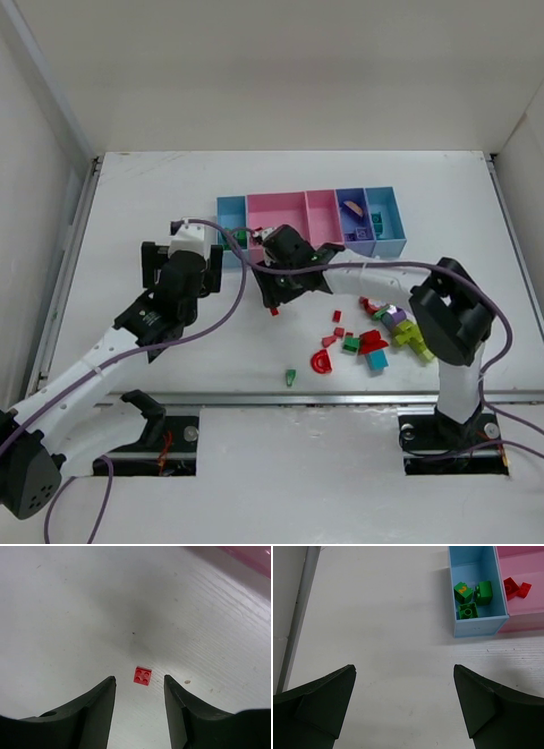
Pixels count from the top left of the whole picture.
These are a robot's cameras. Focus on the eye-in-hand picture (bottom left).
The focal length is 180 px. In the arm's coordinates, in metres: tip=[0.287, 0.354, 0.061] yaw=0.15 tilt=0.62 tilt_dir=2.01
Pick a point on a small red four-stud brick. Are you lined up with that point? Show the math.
Small red four-stud brick: at (143, 676)
Where the gripper would land, going straight down: (147, 666)
Gap right in the picture ≈ -0.005 m
Gap up in the picture ≈ -0.011 m
Picture right, in the arm's axes = (cos(yaw), sin(yaw)) = (cos(0.15), sin(0.15)) = (0.989, 0.149)
Picture up, in the arm's axes = (-sin(yaw), cos(yaw)) = (-0.149, 0.989)
Move = gap right × picture right + gap up × picture up = -0.005 × (0.989, 0.149) + (-0.011) × (-0.149, 0.989) = (-0.003, -0.012) m
Target = tip + move = (0.287, 0.354) + (-0.003, -0.012) = (0.284, 0.342) m
Length of the move = √((-0.003)² + (-0.012)²) = 0.012 m
Lined up (within 0.02 m)? 0.012 < 0.02, so yes
